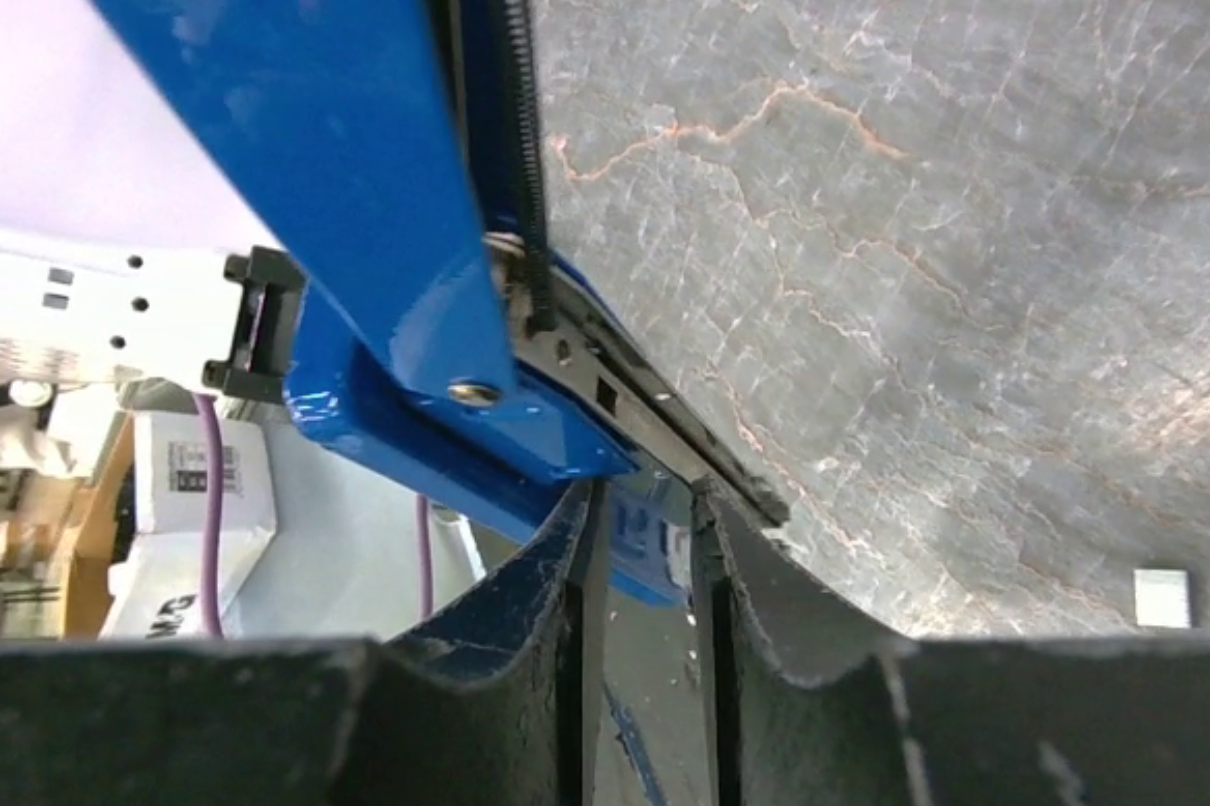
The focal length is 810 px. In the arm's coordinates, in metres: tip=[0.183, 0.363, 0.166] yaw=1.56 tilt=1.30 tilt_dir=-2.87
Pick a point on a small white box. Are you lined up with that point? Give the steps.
Small white box: at (1157, 589)
Spot straight below the gripper: (997, 552)
Offset right in the picture ≈ 0.044 m
Offset up in the picture ≈ -0.014 m
Picture right, in the arm's axes = (cos(yaw), sin(yaw)) = (cos(1.56), sin(1.56)) = (0.011, 1.000)
Picture up, in the arm's axes = (-sin(yaw), cos(yaw)) = (-1.000, 0.011)
Move = offset right × picture right + offset up × picture up = 0.044 × (0.011, 1.000) + (-0.014) × (-1.000, 0.011) = (0.014, 0.044) m
Goal = tip + move = (0.183, 0.363) + (0.014, 0.044) = (0.197, 0.407) m
Distance to move = √(0.014² + 0.044²) = 0.046 m
Lined up (within 0.02 m)? 0.046 ≥ 0.02, so no
